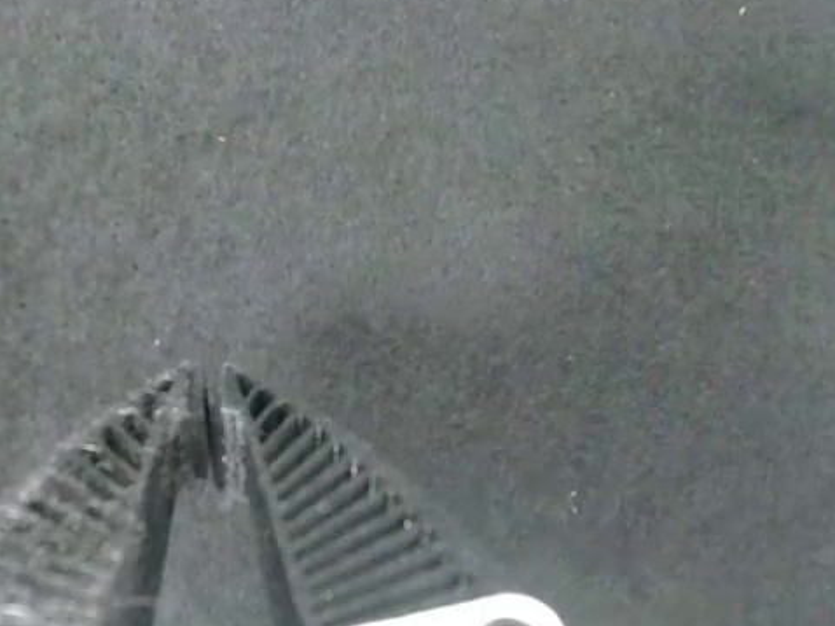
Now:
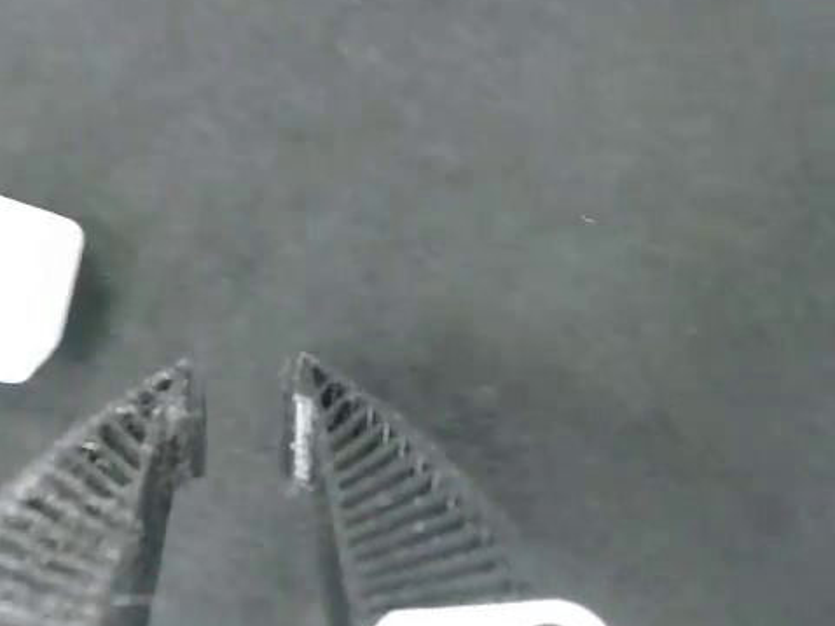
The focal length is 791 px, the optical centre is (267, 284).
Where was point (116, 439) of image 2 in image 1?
on the gripper
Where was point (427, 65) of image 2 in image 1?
[17, 22]
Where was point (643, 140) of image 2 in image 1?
[257, 42]
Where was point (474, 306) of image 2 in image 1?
[127, 255]
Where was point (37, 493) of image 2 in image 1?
on the gripper
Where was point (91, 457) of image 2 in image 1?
on the gripper
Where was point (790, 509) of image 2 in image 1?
[496, 371]
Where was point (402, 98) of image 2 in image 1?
[0, 62]
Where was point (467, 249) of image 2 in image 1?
[106, 198]
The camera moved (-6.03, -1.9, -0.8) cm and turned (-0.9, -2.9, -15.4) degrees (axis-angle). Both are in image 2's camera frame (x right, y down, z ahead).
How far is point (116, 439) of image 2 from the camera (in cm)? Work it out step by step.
Match in image 1: it moves with the camera, so can't triangulate
Depth ≈ 10.9 cm
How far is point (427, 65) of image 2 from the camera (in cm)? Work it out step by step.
Match in image 1: (17, 22)
Lens distortion: small
Corrected for the turn = (17, 22) rotated by (0.9, 2.9, 15.4) degrees = (138, -40)
Shift in x = 138 − 427 = -289 px
Pixels from centre = 138 − 267 = -129 px
Depth = (focal length × move right − pixels from centre × move ahead) / shift = (791 × (-6.03) − (-129) × (-0.8)) / (-289) = (-4769.73 − 103.2) / (-289) = -4872.93 / (-289) = 16.9 cm
